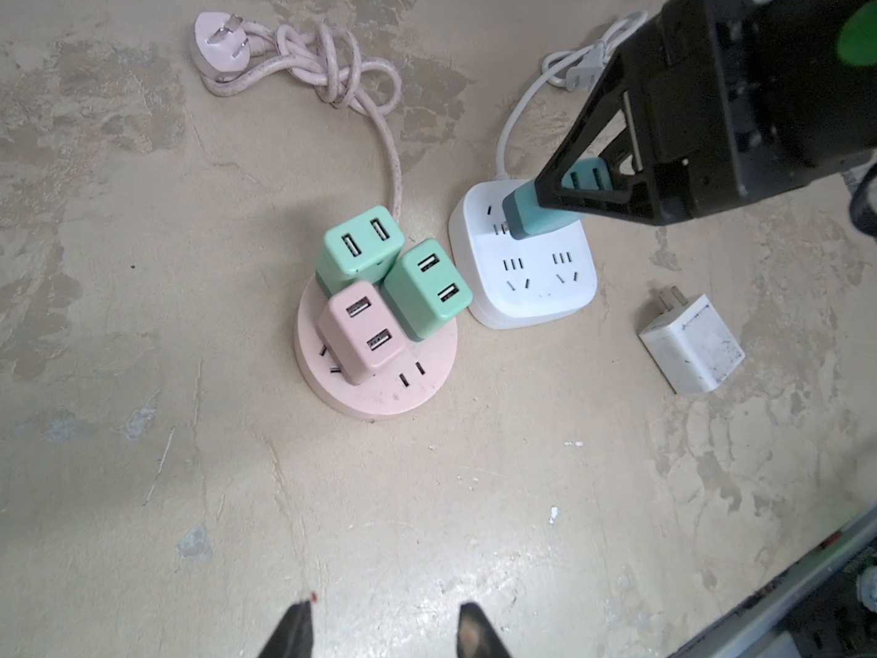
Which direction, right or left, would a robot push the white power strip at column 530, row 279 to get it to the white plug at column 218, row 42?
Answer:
Left.
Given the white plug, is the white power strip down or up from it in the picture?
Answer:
Down.
